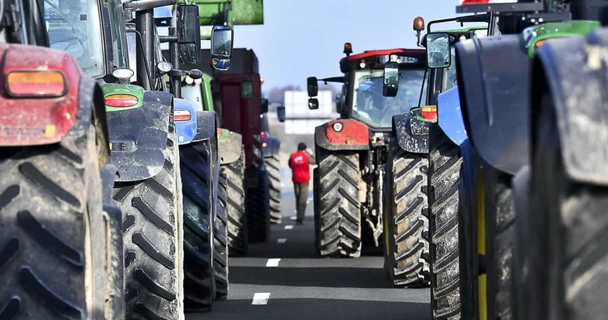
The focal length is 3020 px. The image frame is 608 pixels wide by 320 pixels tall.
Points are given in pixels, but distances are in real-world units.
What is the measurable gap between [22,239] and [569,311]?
3.99 m

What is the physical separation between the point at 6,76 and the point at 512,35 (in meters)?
3.33

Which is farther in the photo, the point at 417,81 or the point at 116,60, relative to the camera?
the point at 417,81

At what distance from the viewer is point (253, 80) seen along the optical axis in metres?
48.4

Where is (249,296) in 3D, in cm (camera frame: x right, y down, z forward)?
(-50, 125, 2761)

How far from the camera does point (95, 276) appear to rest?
11255 mm

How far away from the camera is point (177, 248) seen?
19.3m

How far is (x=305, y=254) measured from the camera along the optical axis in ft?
130

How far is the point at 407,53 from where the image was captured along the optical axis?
121 ft

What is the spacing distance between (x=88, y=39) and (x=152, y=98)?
210 cm

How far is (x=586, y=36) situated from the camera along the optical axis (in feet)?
22.9

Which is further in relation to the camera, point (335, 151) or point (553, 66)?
point (335, 151)

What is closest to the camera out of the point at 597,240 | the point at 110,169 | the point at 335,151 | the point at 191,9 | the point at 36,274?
the point at 597,240

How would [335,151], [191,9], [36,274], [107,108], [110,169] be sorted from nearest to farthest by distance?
[36,274], [110,169], [107,108], [191,9], [335,151]

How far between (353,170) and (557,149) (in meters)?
28.2

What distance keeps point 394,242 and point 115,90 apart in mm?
9954

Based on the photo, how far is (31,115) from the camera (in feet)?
32.9

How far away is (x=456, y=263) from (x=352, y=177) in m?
13.0

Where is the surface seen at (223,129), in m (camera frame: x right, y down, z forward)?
(-1.00, -0.38, 37.59)

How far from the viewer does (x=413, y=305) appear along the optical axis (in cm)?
2544

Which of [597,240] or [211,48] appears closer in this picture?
[597,240]

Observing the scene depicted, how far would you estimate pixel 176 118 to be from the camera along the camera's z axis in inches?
860

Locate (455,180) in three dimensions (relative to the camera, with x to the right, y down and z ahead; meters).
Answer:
(1.15, 0.16, 22.76)
